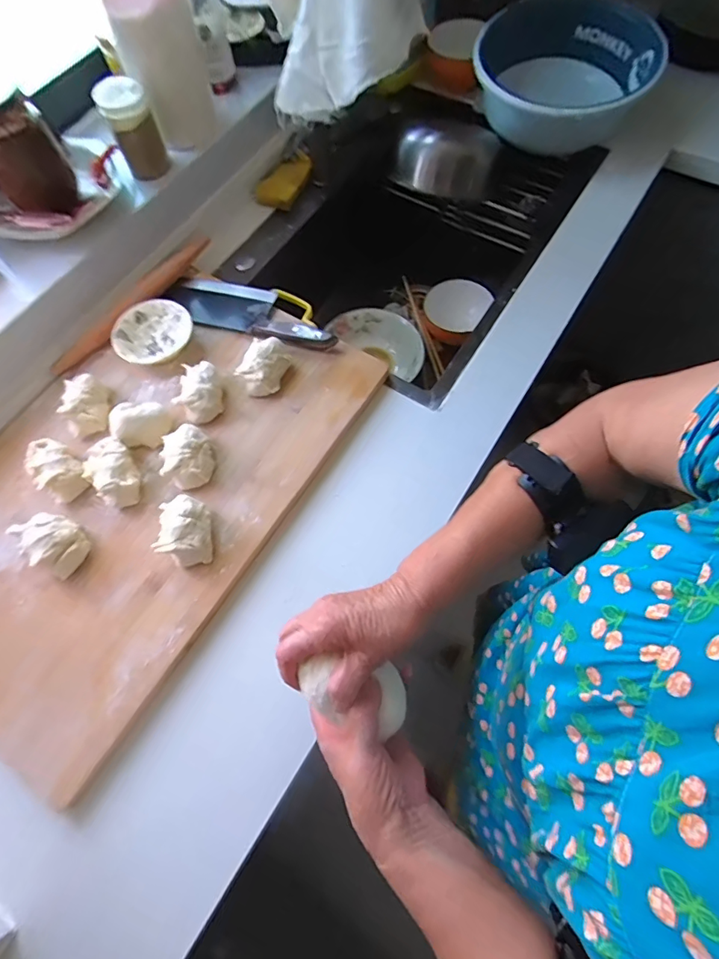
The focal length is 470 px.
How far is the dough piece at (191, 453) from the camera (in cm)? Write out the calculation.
Edge pixels: (187, 423), (187, 491)
Actual span ~ 8.6 cm
Apparent span = 491 - 423 = 68 px
Depth = focal length * actual span / apparent span = 470 * 8.6 / 68 = 59.4 cm
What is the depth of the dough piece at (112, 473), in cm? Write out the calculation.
Edge pixels: (94, 444), (135, 505)
Actual span ~ 9.3 cm
Apparent span = sqrt((135 - 94)**2 + (505 - 444)**2) = 73 px
Depth = focal length * actual span / apparent span = 470 * 9.3 / 73 = 59.9 cm
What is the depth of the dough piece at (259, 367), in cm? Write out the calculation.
Edge pixels: (280, 341), (248, 395)
Actual span ~ 8.7 cm
Apparent span = sqrt((280 - 248)**2 + (395 - 341)**2) = 63 px
Depth = focal length * actual span / apparent span = 470 * 8.7 / 63 = 64.9 cm
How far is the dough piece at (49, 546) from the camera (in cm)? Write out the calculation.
Edge pixels: (11, 525), (66, 579)
Actual span ~ 9.2 cm
Apparent span = sqrt((66 - 11)**2 + (579 - 525)**2) = 77 px
Depth = focal length * actual span / apparent span = 470 * 9.2 / 77 = 56.2 cm
